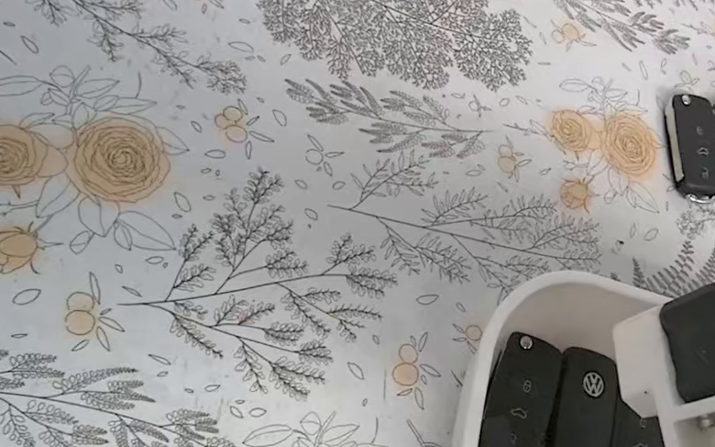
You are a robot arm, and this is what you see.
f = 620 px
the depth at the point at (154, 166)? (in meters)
Somewhere near 0.328 meters.
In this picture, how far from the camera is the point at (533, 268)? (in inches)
About 13.4 inches.
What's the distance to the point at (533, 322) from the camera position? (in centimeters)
That's 30.4 centimeters.
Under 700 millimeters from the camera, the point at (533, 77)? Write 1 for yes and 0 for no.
1
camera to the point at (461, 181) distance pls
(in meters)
That's 0.352 meters.
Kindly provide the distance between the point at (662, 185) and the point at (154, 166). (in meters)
It comes to 0.288 meters.
